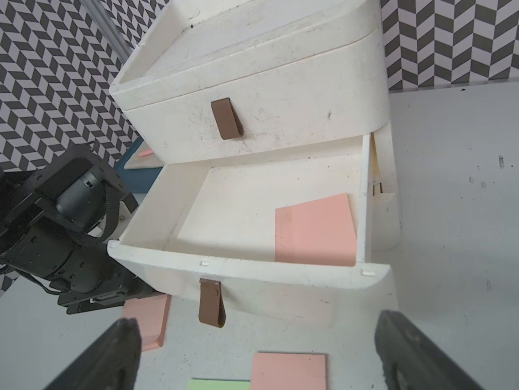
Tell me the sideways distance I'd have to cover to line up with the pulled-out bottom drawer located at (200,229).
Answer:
Left by 0.044 m.
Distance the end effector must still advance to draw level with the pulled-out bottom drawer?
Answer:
0.200 m.
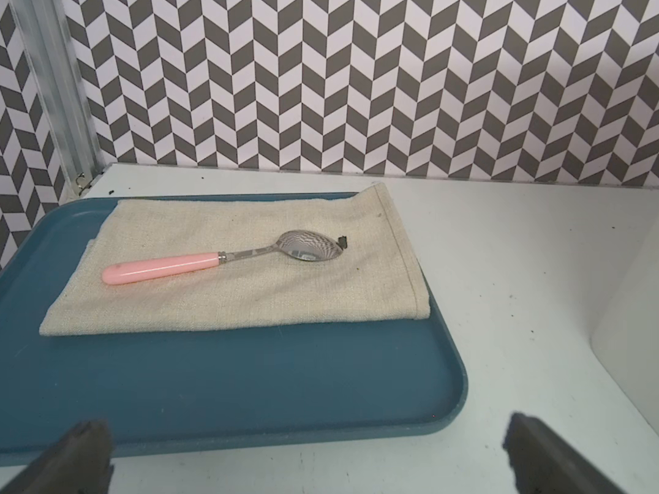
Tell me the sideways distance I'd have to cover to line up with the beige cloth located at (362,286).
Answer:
Right by 0.054 m.
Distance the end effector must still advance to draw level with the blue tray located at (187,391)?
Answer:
0.106 m.
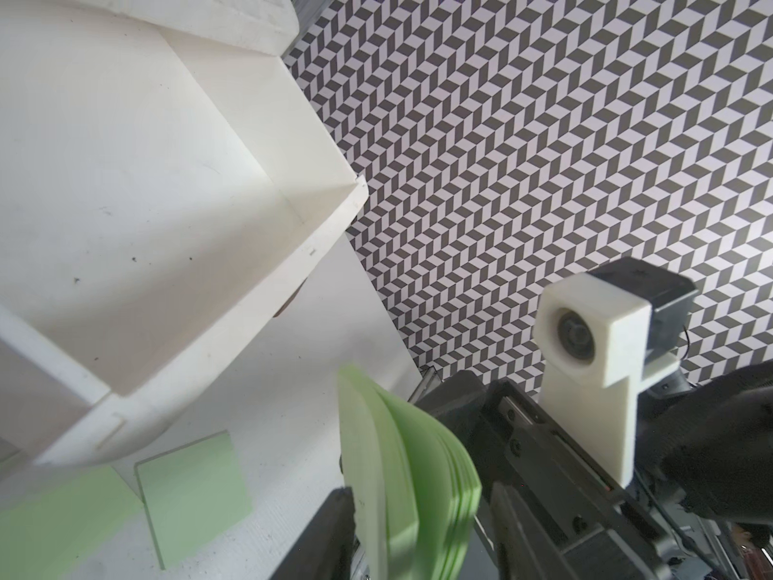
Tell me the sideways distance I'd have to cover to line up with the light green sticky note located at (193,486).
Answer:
Left by 0.193 m.
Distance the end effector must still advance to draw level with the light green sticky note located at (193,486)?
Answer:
0.130 m.
